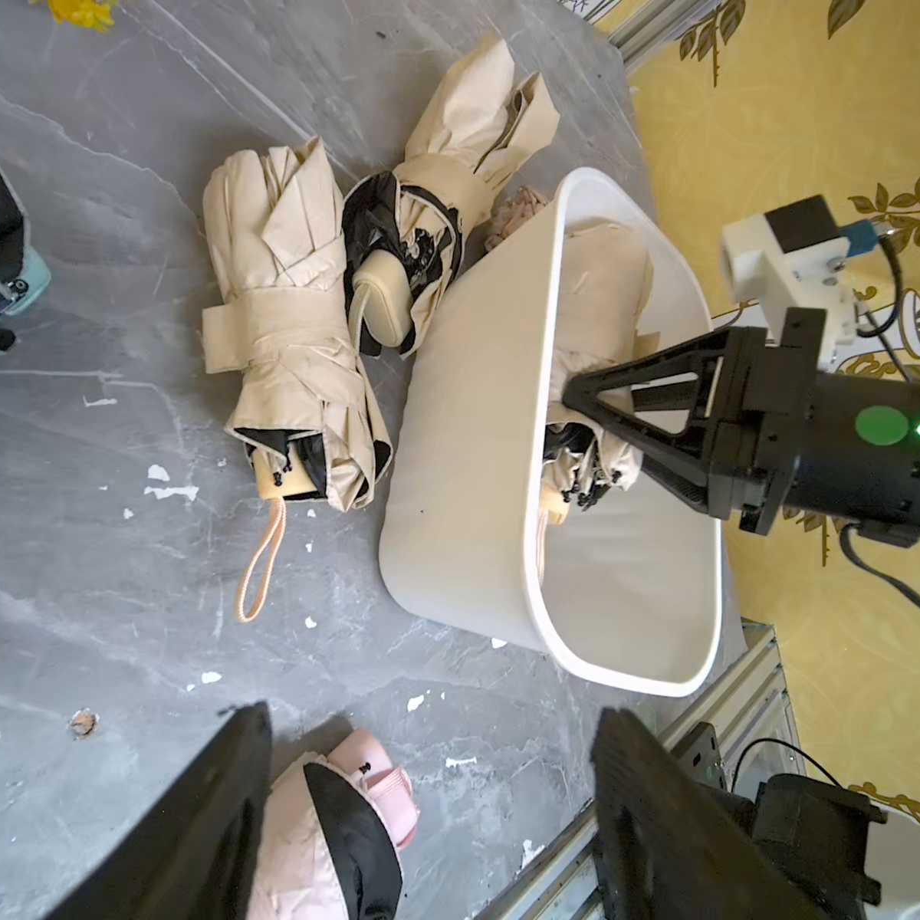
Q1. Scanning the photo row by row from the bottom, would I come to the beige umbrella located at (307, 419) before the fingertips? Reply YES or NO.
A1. NO

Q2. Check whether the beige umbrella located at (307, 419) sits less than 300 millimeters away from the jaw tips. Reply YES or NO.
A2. YES

